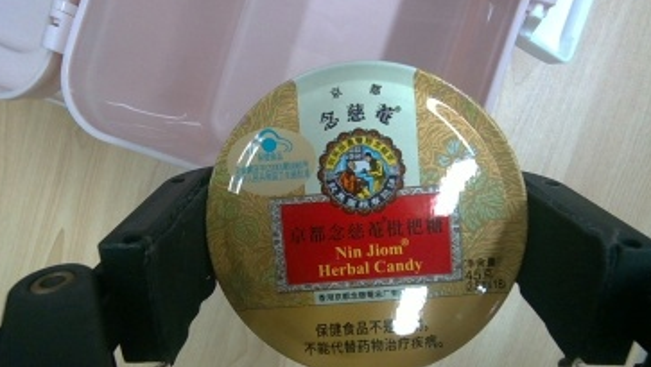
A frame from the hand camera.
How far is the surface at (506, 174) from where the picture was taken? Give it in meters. 0.082
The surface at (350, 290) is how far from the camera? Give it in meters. 0.084
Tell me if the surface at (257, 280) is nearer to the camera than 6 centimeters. Nope.
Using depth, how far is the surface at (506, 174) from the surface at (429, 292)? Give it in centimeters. 3.0
